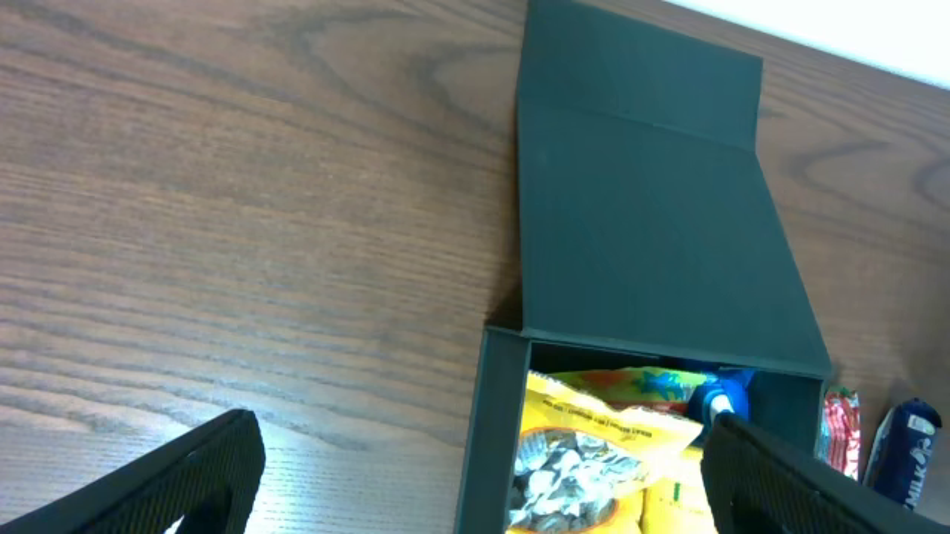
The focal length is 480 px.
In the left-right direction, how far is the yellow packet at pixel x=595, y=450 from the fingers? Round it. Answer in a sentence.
Measured sideways from the fingers, the position of the yellow packet at pixel x=595, y=450 is 0.07 m right.
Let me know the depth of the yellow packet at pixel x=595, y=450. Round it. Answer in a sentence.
In this image, the depth of the yellow packet at pixel x=595, y=450 is roughly 0.27 m.
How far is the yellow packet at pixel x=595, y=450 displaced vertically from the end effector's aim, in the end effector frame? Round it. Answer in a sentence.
The up/down offset of the yellow packet at pixel x=595, y=450 from the tool axis, in the gripper's own frame, is 0.14 m down.
